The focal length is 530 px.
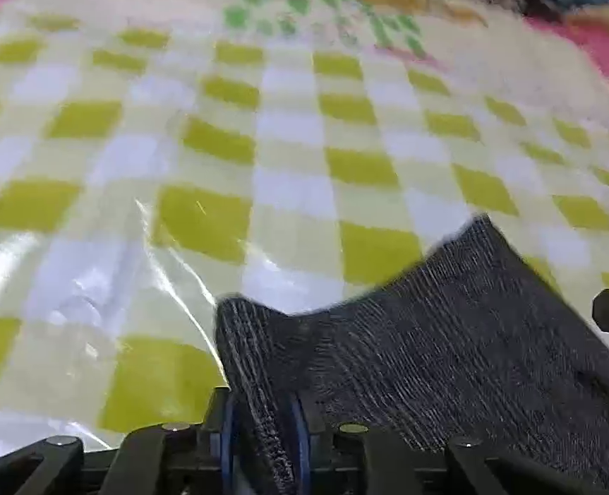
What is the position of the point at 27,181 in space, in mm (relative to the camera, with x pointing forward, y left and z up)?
(314, 182, 46)

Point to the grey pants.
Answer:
[448, 354]

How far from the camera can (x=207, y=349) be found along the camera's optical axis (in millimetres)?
243

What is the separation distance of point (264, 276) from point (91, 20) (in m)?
0.481

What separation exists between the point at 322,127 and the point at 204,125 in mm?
106

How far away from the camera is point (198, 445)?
0.104 metres

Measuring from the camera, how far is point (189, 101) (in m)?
0.434

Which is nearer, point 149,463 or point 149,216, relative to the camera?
point 149,463

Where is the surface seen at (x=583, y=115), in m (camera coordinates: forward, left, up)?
(0.685, -0.413, 0.197)

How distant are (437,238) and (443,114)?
0.231 m

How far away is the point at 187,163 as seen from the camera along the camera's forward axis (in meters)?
0.352

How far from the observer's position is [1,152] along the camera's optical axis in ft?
1.100

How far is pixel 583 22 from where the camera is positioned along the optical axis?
111.0 centimetres

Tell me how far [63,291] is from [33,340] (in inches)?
1.34

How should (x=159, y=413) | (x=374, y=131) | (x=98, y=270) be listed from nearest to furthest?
(x=159, y=413) → (x=98, y=270) → (x=374, y=131)

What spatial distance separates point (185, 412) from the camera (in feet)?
0.704

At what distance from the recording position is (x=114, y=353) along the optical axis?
0.230 m

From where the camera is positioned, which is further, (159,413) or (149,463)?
(159,413)
